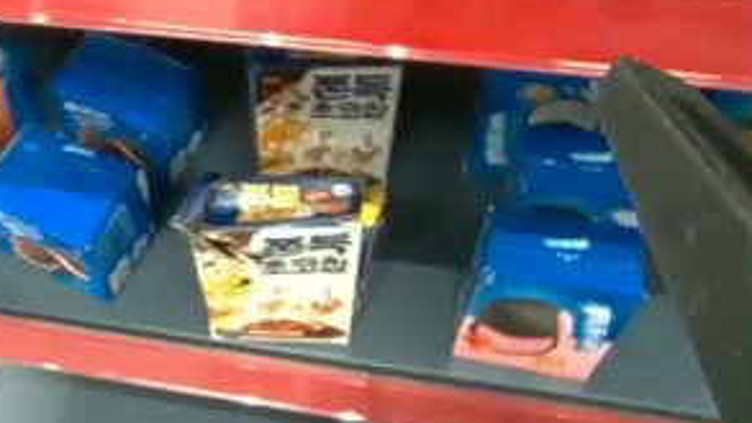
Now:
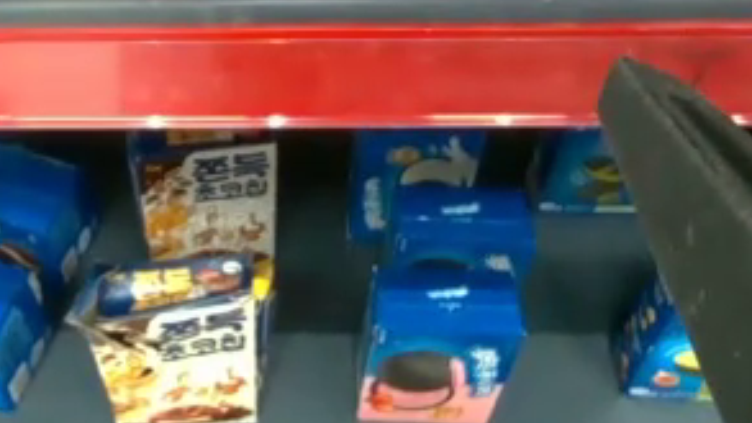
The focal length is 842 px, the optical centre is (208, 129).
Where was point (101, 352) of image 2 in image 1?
[202, 258]
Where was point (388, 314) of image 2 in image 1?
[499, 256]
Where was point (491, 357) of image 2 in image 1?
[604, 314]
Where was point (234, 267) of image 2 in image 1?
[345, 191]
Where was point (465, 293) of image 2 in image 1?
[586, 246]
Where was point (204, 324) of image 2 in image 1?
[307, 243]
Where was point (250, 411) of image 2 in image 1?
[342, 332]
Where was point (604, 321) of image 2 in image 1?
hidden
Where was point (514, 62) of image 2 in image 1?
[691, 13]
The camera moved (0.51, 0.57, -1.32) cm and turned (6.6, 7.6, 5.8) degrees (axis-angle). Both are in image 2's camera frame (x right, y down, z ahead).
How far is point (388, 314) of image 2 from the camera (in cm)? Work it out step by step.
Same point in image 1: (499, 256)
Lens distortion: small
Corrected for the turn = (499, 256) rotated by (-6.6, -7.6, -5.8) degrees = (400, 326)
Shift in x = 400 - 388 = 12 px
Pixels from centre = 400 - 208 = 192 px
Depth = (focal length * move right - pixels from centre * move ahead) / shift = (842 * 0.51 - 192 * (-1.32)) / 12 = (429.42 - (-253.44)) / 12 = 682.86 / 12 = 56.9 cm
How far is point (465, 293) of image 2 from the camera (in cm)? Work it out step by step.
Same point in image 1: (586, 246)
Lens distortion: small
Corrected for the turn = (586, 246) rotated by (-6.6, -7.6, -5.8) degrees = (479, 306)
Shift in x = 479 - 465 = 14 px
Pixels from centre = 479 - 208 = 271 px
Depth = (focal length * move right - pixels from centre * move ahead) / shift = (842 * 0.51 - 271 * (-1.32)) / 14 = (429.42 - (-357.72)) / 14 = 787.14 / 14 = 56.2 cm
